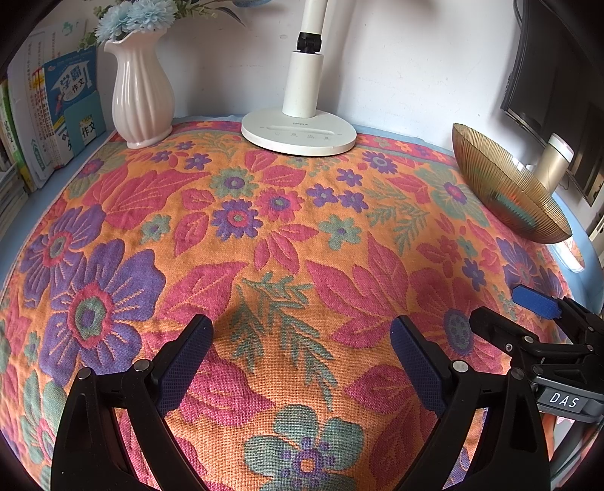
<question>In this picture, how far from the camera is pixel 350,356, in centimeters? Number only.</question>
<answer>10.9</answer>
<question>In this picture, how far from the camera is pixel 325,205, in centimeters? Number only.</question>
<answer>18.2</answer>
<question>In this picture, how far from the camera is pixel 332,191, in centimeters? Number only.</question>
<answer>19.6</answer>
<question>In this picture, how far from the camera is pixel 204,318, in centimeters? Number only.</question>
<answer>10.0</answer>
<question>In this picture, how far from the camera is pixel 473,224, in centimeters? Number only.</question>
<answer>20.4</answer>
